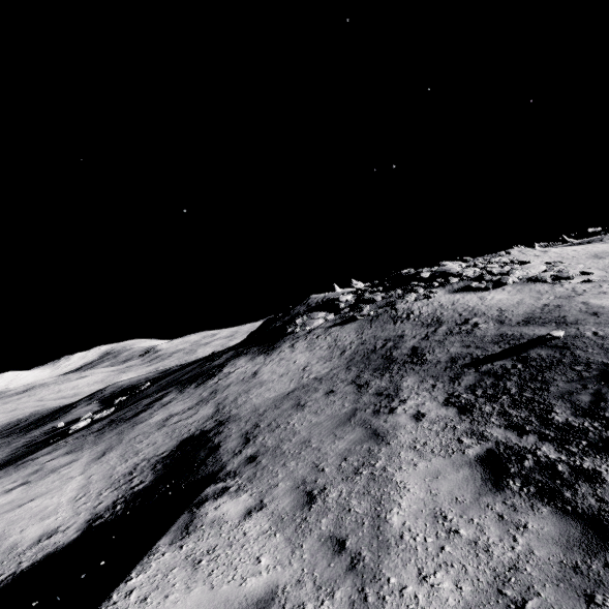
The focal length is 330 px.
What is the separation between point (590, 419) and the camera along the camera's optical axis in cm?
609

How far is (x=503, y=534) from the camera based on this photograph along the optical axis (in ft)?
12.9

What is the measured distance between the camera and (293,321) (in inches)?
986

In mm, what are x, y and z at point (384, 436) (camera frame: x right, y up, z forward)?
(1719, -2879, 7079)

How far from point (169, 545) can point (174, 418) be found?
8.93 meters

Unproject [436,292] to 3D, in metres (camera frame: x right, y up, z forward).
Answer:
(8.10, 0.69, 20.40)

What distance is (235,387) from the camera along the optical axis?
15.1 metres

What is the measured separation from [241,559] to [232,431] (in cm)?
622

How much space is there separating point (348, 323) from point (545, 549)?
1703cm

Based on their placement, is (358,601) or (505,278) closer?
(358,601)

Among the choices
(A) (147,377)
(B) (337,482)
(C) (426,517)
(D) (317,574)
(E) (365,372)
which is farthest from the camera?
(A) (147,377)

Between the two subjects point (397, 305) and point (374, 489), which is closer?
point (374, 489)

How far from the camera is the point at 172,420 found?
42.9 feet

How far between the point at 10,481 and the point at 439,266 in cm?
2560

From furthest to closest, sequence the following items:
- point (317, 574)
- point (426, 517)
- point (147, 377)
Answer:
point (147, 377)
point (426, 517)
point (317, 574)

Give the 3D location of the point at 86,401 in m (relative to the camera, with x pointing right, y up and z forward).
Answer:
(-45.54, -20.48, 67.79)

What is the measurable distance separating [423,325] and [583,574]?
13223 millimetres

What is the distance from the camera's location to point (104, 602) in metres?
3.94

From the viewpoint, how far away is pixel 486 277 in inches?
791

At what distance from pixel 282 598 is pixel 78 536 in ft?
22.0

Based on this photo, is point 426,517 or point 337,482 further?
point 337,482

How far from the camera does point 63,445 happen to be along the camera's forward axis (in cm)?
1304

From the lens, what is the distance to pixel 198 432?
1140cm
